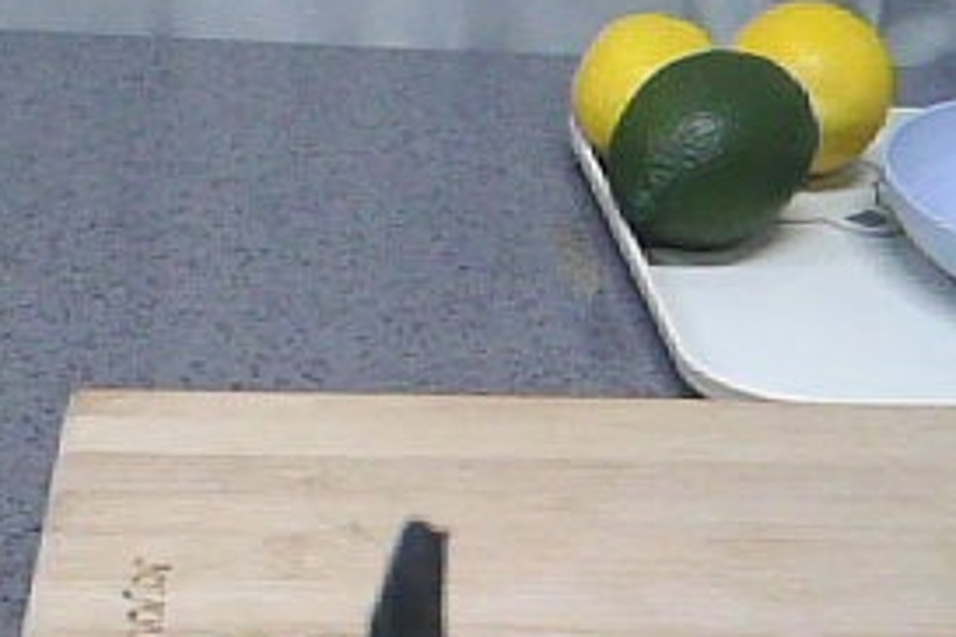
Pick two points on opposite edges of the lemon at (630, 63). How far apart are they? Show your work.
Physical size: about 5.5 cm
Endpoints: (576, 118), (675, 19)
Size in pixels = sqrt((675 - 576)^2 + (118 - 19)^2) = 140 px
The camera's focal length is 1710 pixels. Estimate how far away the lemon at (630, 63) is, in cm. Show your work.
Depth = focal length * physical size / size in pixels = 1710 * 5.5 / 140 = 67.2 cm
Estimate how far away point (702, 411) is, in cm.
48.5
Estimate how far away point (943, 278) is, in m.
0.616
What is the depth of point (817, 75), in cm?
65.6
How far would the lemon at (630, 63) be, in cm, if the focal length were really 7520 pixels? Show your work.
Depth = focal length * physical size / size in pixels = 7520 * 5.5 / 140 = 295.4 cm
